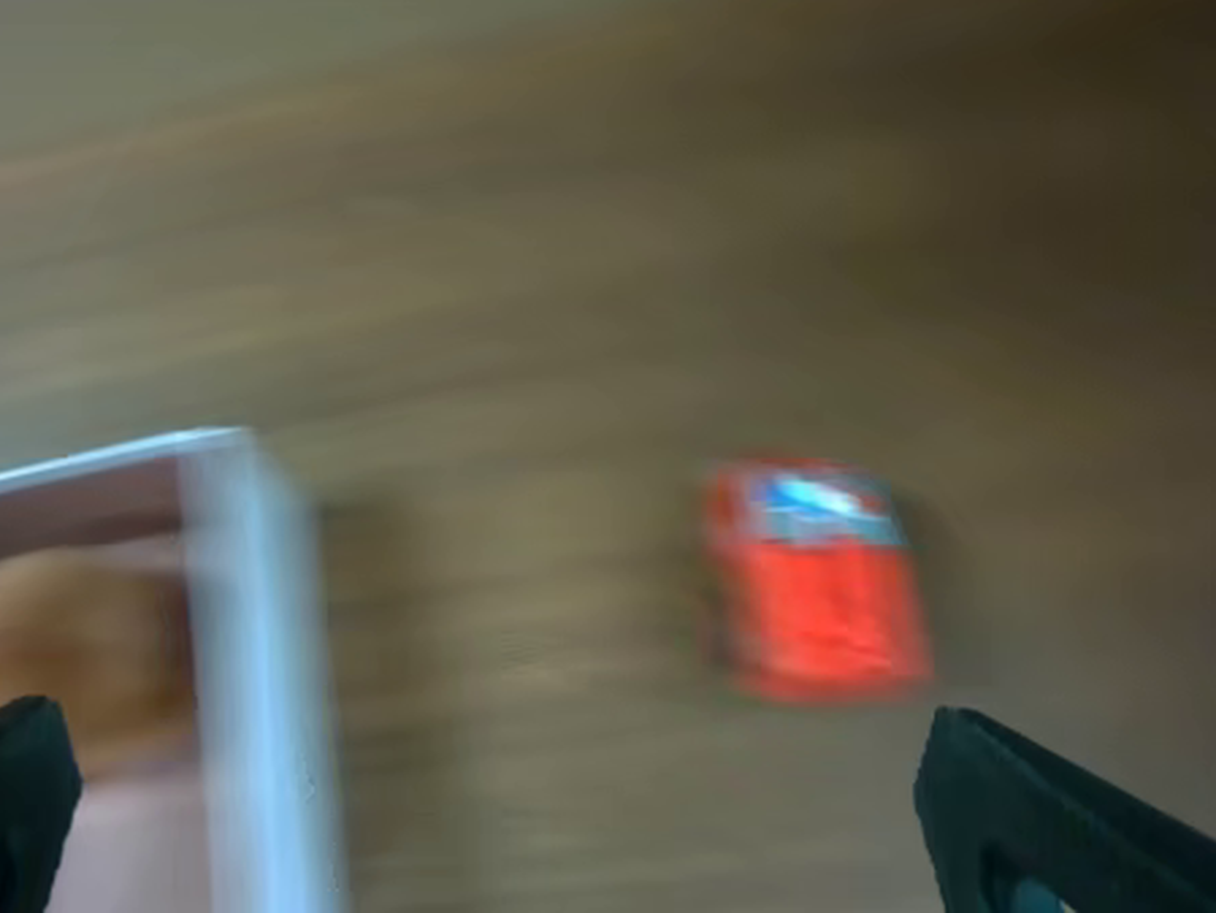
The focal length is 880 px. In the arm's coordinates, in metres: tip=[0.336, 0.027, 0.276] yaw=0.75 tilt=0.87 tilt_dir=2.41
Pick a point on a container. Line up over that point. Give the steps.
Container: pixel (185, 491)
Going straight down, the gripper lands at: (566, 806)
Offset right in the picture ≈ -0.159 m
Offset up in the picture ≈ 0.122 m
Picture right, in the arm's axes = (cos(yaw), sin(yaw)) = (cos(0.75), sin(0.75)) = (0.732, 0.682)
Picture up, in the arm's axes = (-sin(yaw), cos(yaw)) = (-0.682, 0.732)
Move = offset right × picture right + offset up × picture up = -0.159 × (0.732, 0.682) + 0.122 × (-0.682, 0.732) = (-0.200, -0.019) m
Goal = tip + move = (0.336, 0.027) + (-0.200, -0.019) = (0.136, 0.008) m
Distance to move = √((-0.200)² + (-0.019)²) = 0.201 m
Lined up to begin with (within 0.02 m)? 0.201 ≥ 0.02, so no
